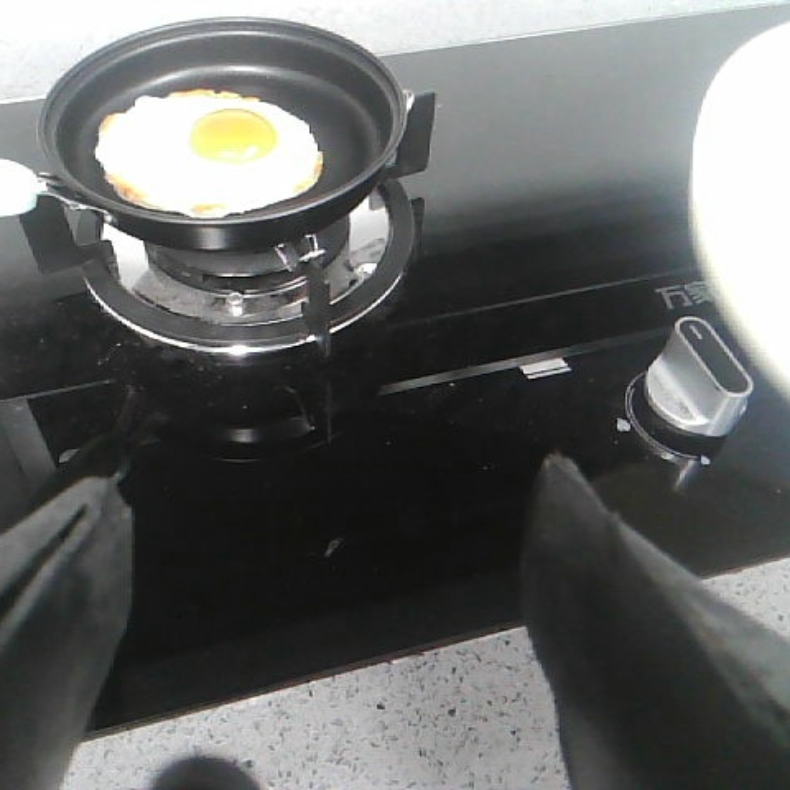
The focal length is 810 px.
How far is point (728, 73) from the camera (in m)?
0.265
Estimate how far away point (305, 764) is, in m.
0.268
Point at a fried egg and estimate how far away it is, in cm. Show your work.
Pixel: (201, 152)
Opposite edges: (96, 153), (320, 153)
Span in the image = 320 - 96 = 224 px
Physical span ≈ 10.2 cm
Depth = focal length * physical span / span in the image = 810 * 10.2 / 224 = 36.9 cm
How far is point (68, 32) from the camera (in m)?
0.600
